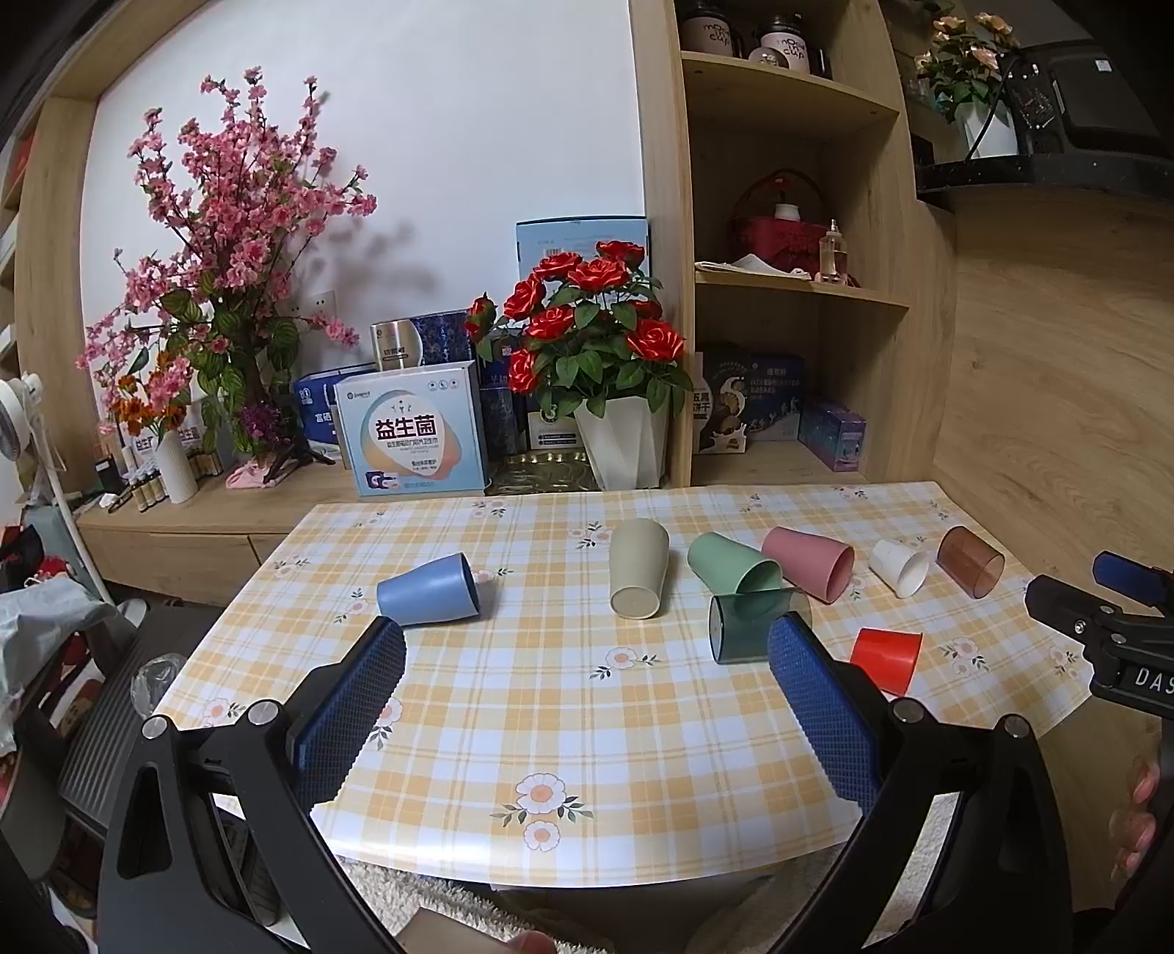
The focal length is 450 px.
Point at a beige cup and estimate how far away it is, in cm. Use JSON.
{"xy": [639, 577], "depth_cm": 46.4}
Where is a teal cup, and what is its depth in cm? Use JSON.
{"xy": [748, 621], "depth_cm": 38.2}
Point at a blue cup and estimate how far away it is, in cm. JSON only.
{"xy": [429, 591], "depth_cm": 45.0}
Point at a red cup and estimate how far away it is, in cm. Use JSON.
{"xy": [887, 659], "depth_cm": 32.5}
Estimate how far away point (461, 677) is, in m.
0.407
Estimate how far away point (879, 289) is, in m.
0.671
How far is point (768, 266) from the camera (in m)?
0.715
